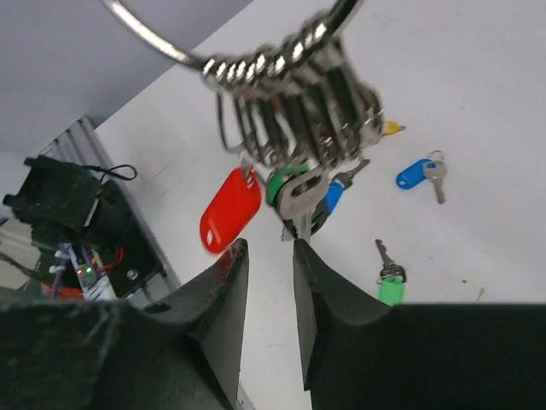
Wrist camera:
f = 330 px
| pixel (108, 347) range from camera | 0.032 metres. |
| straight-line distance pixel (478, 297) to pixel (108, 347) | 0.345 metres. |
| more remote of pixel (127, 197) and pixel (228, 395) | Pixel (127, 197). |
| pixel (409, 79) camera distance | 0.437 metres. |
